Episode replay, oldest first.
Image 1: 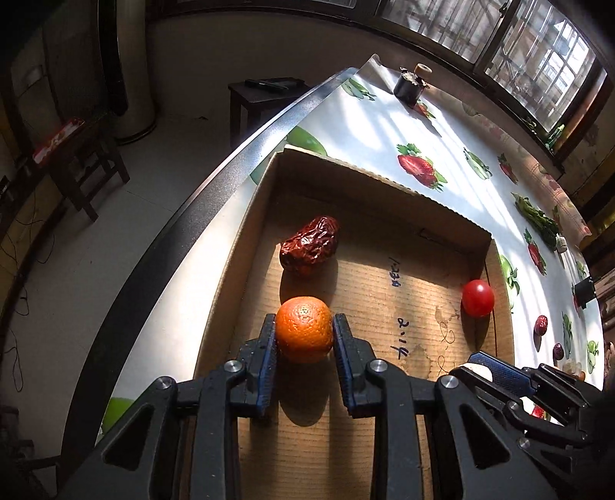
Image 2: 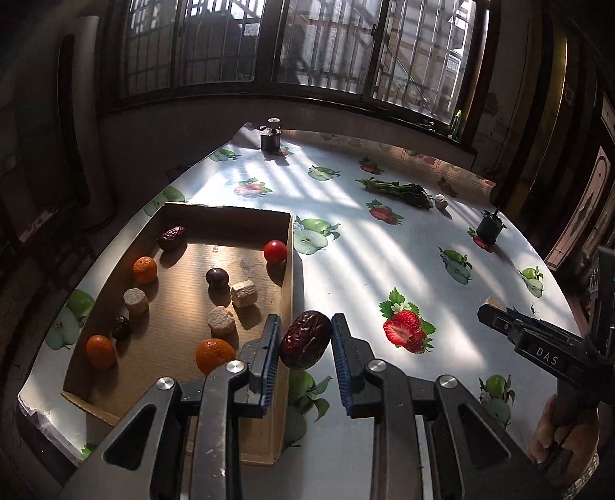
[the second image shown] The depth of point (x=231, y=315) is 21.9 centimetres.
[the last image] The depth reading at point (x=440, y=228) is 44.7 centimetres.
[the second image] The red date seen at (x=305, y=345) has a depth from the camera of 10.5 centimetres.
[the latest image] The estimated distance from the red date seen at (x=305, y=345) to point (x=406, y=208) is 46.5 centimetres.
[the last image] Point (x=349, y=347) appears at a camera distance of 9.1 centimetres.
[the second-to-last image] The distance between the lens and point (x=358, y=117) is 27.6 centimetres.
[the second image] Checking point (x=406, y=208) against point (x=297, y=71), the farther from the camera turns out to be point (x=297, y=71).
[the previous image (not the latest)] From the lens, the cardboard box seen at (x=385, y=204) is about 16.3 centimetres away.
